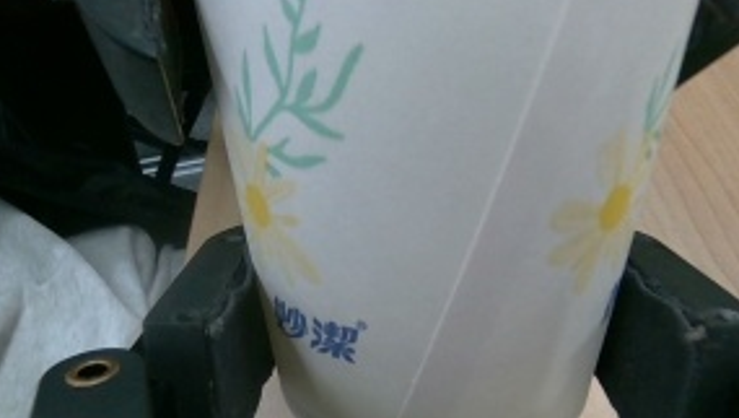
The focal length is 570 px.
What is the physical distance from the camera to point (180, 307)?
0.071 meters

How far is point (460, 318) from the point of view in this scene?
0.067 m

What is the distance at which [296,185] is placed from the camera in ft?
0.208

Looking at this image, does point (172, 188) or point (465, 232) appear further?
point (172, 188)

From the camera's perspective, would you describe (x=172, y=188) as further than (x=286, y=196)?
Yes

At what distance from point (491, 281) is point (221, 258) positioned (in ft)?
0.137

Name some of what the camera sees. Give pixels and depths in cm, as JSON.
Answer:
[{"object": "cup", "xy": [439, 180], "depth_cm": 5.8}]

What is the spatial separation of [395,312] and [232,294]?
2.3 cm

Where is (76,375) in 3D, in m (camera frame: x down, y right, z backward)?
(0.020, -0.034, -0.066)

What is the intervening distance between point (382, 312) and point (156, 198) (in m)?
0.289

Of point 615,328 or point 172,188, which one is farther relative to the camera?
point 172,188

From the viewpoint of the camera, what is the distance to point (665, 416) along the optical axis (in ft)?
0.233

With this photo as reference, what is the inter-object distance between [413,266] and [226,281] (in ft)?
0.093

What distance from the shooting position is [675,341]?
69 mm

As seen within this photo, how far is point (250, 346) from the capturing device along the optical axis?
0.258 feet

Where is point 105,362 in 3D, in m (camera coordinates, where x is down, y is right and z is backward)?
(0.019, -0.032, -0.068)

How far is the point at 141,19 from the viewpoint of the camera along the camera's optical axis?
0.313 feet

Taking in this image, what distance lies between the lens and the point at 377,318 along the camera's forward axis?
68mm
